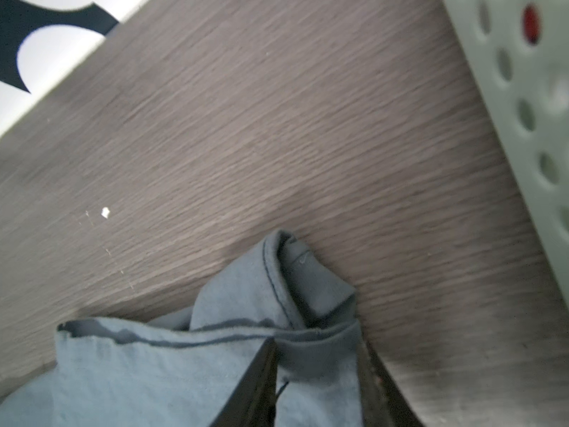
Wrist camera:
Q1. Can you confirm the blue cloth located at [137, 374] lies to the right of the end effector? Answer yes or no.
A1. No.

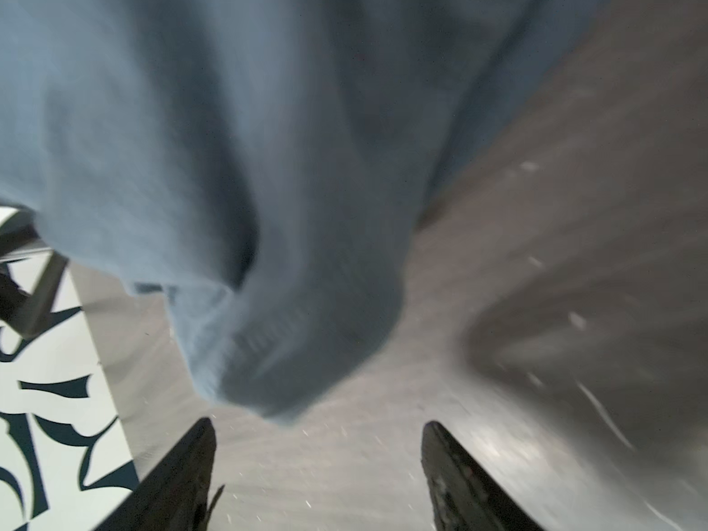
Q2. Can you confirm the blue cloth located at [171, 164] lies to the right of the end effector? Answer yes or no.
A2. No.

